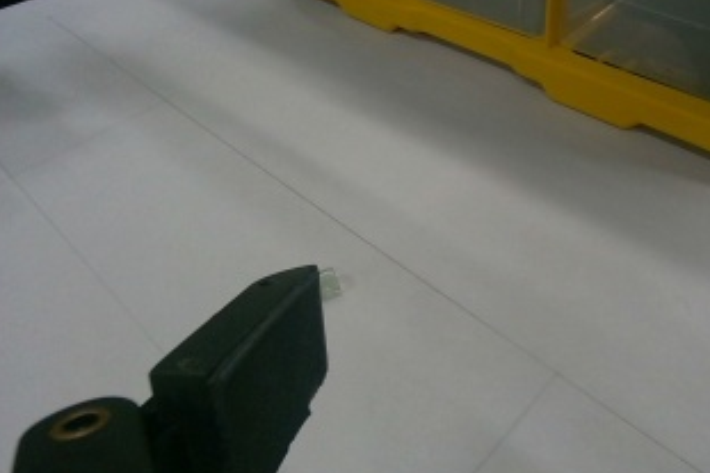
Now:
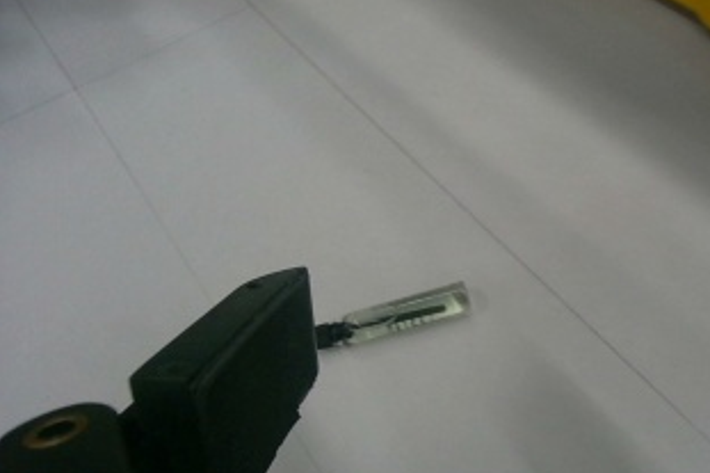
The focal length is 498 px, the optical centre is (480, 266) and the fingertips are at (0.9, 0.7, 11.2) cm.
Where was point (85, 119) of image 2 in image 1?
[20, 198]
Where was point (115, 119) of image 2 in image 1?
[47, 195]
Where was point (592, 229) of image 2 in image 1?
[438, 224]
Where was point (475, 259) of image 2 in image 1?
[345, 254]
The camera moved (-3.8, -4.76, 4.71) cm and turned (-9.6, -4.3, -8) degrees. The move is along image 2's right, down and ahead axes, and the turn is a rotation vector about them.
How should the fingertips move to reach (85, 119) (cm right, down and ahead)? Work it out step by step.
Match in image 1: (20, 198)
Lens distortion: small
Without the rotation = (20, 198) rotated by (9.6, 4.3, 8) degrees = (85, 57)
Shift in y = 57 − 119 = -62 px
Pixels from centre = 57 − 266 = -209 px
Depth = (focal length × move down − pixels from centre × move ahead) / shift = (498 × (-4.76) − (-209) × 4.71) / (-62) = (-2370.48 − (-984.39)) / (-62) = -1386.09 / (-62) = 22.4 cm
Right of the camera ≈ -18.0 cm
Down from the camera ≈ -6.7 cm
Offset = (right, down, depth) − fingertips = (-18.0, -6.7, 22.4) − (0.9, 0.7, 11.2) = (-18.9, -7.4, 11.2) cm
Would the fingertips close on that exact spot? no
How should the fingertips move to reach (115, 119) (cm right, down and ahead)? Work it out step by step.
Match in image 1: (47, 195)
Lens distortion: small
Without the rotation = (47, 195) rotated by (9.6, 4.3, 8) degrees = (110, 57)
Shift in y = 57 − 119 = -62 px
Pixels from centre = 57 − 266 = -209 px
Depth = (focal length × move down − pixels from centre × move ahead) / shift = (498 × (-4.76) − (-209) × 4.71) / (-62) = (-2370.48 − (-984.39)) / (-62) = -1386.09 / (-62) = 22.4 cm
Right of the camera ≈ -16.6 cm
Down from the camera ≈ -6.7 cm
Offset = (right, down, depth) − fingertips = (-16.6, -6.7, 22.4) − (0.9, 0.7, 11.2) = (-17.5, -7.4, 11.2) cm
Would the fingertips close on that exact spot? no
